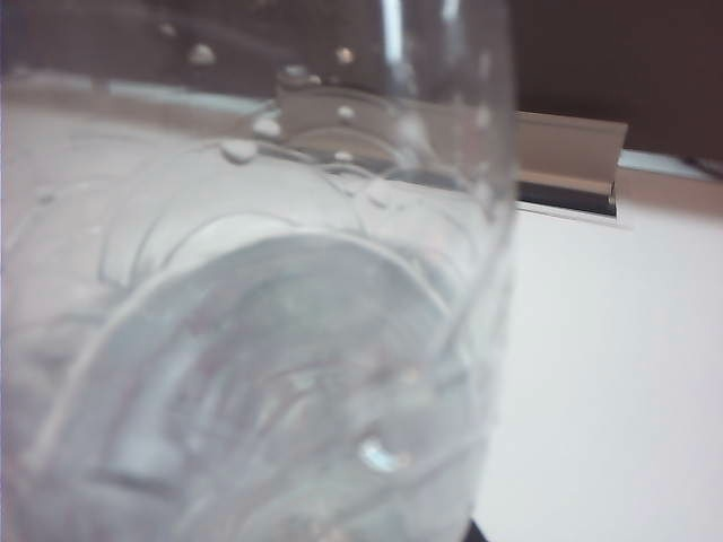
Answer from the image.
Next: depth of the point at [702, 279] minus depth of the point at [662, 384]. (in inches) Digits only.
3.5
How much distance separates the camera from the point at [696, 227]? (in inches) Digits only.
16.4
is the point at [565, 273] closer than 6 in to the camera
no
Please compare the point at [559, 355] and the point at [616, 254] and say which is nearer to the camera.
point at [559, 355]
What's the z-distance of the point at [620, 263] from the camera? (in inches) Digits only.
14.2
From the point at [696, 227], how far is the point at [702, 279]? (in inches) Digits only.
3.5
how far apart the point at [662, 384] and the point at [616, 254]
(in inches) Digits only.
5.4
